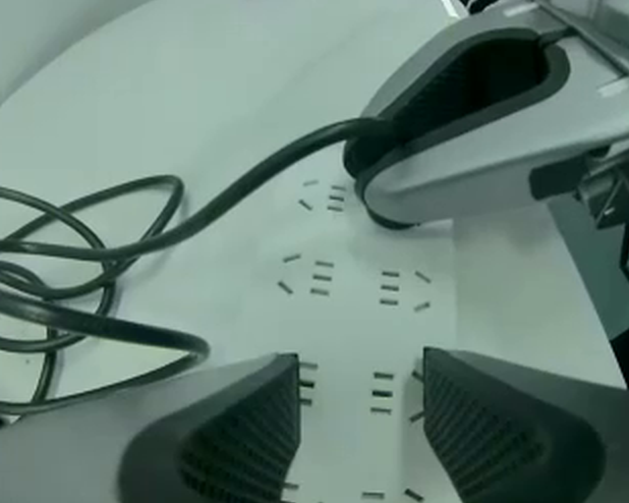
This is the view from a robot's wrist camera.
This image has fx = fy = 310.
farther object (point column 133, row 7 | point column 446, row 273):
point column 133, row 7
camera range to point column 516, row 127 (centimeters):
7.7
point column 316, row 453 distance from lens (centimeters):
10.8
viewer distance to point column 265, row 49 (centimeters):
27.4
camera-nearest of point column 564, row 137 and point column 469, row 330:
point column 564, row 137
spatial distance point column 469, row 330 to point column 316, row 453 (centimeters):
9.4
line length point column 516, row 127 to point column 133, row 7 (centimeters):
64.0
